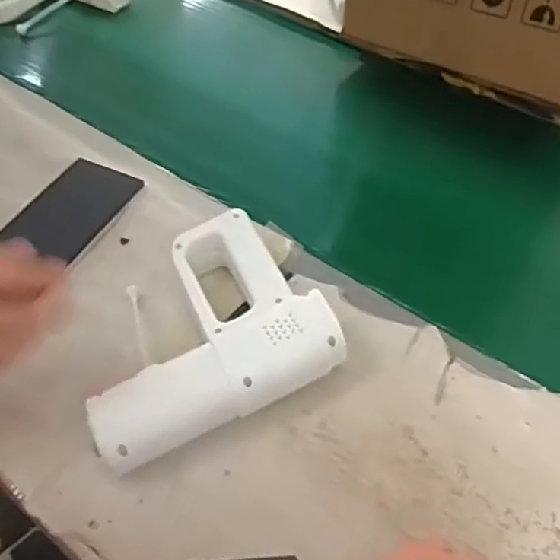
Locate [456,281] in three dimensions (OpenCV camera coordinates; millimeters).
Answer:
(254, 2, 860)

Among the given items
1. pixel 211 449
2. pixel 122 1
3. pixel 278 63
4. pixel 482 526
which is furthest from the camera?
pixel 278 63

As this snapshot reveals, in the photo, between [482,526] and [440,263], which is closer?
[482,526]

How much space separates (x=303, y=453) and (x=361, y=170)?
52.2 cm

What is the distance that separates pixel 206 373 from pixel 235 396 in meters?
0.029

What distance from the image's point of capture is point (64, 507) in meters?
0.463

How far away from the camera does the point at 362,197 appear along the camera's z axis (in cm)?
86.7

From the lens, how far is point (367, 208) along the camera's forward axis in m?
0.862

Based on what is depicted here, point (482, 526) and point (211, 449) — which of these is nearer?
point (482, 526)

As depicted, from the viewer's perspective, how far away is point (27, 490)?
47.8 cm

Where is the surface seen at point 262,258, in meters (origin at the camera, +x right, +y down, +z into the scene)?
(-0.016, -0.020, 0.555)

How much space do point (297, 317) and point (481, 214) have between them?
1.669 feet

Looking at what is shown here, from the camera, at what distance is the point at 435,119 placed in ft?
3.150

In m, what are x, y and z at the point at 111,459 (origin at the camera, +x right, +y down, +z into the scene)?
(-0.125, 0.134, 0.444)

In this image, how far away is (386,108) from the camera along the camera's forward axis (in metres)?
0.961

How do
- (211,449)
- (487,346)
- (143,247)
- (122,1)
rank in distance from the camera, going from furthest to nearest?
(122,1), (487,346), (143,247), (211,449)

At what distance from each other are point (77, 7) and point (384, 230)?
694 mm

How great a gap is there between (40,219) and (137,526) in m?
0.371

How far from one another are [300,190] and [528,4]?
35.1 centimetres

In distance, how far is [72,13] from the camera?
108.6cm

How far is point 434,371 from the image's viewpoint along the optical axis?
20.54 inches

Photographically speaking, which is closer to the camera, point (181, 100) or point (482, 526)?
point (482, 526)

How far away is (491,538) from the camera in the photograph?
0.430 meters
